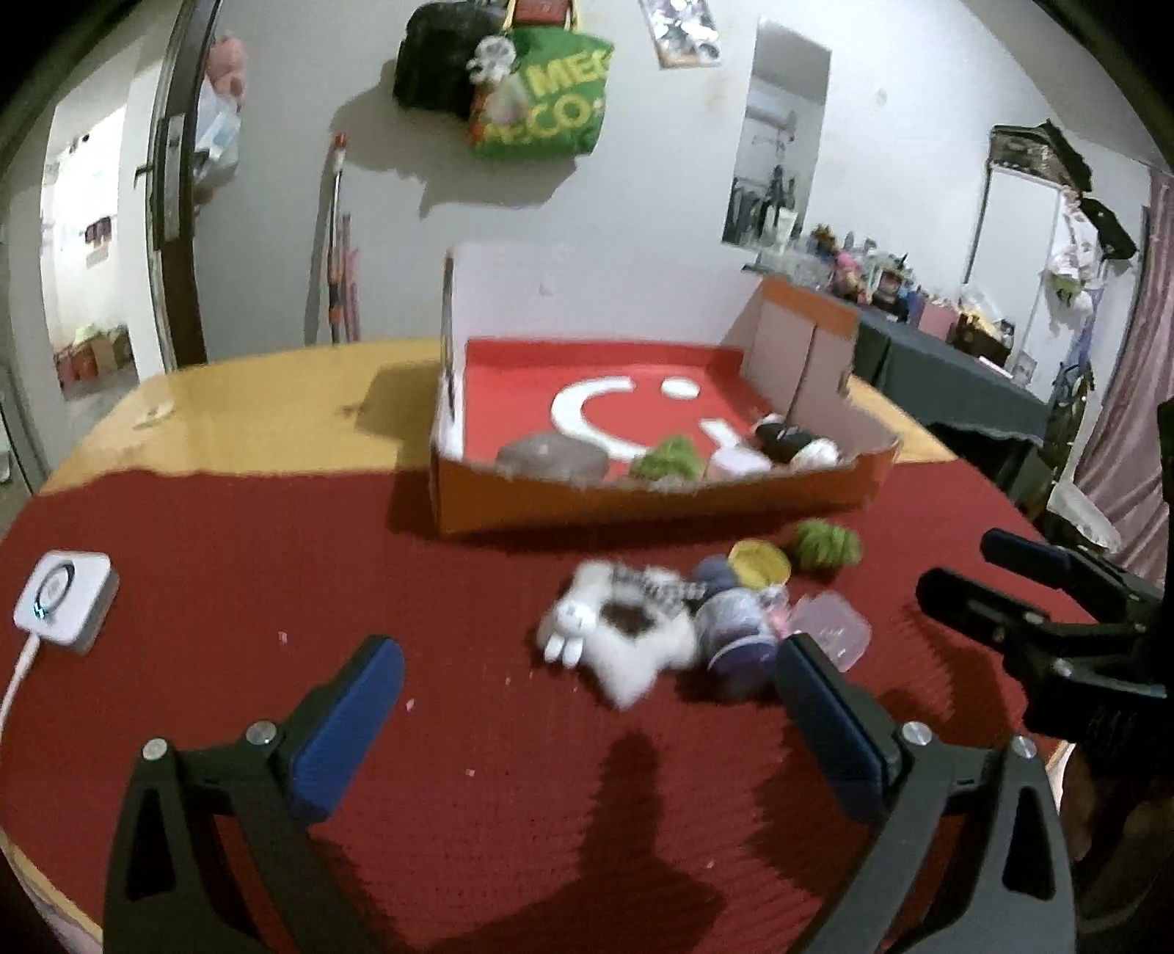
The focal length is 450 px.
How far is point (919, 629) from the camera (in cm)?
18.7
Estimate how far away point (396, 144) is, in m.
0.812
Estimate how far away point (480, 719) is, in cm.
13.9
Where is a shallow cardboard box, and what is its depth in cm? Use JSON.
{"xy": [532, 293], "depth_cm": 32.6}
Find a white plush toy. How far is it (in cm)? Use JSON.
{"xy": [577, 634], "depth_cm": 15.5}
